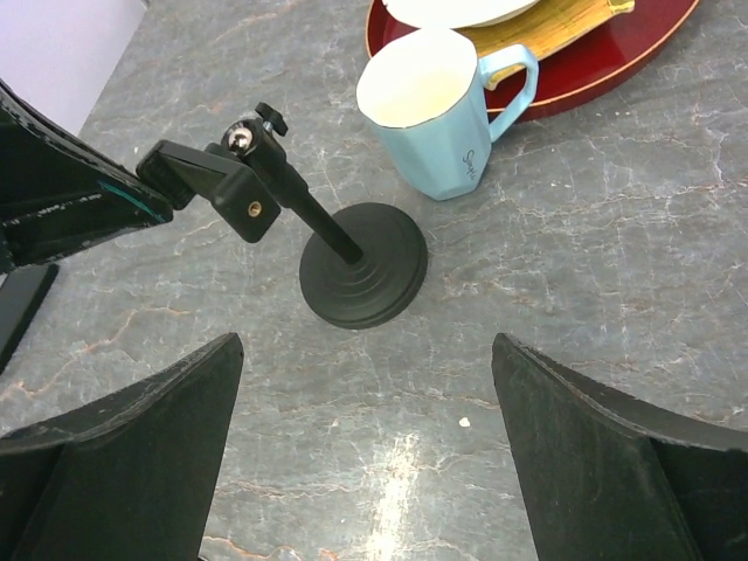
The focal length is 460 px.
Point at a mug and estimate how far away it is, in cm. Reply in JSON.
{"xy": [418, 90], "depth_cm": 29.4}
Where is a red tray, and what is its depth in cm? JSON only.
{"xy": [614, 52], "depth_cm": 37.1}
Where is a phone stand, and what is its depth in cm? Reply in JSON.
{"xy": [365, 260], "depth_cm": 37.0}
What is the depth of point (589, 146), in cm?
35.6
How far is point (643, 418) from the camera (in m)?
0.08
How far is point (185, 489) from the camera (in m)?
0.10
